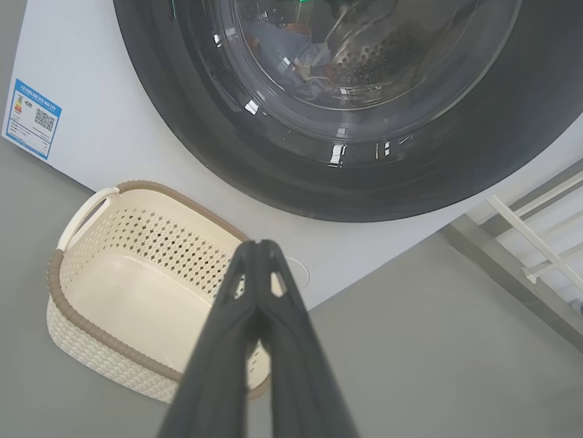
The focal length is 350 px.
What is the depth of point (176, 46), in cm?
37.5
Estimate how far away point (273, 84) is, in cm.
42.5
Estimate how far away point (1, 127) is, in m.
0.562
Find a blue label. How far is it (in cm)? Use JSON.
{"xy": [32, 119], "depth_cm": 49.7}
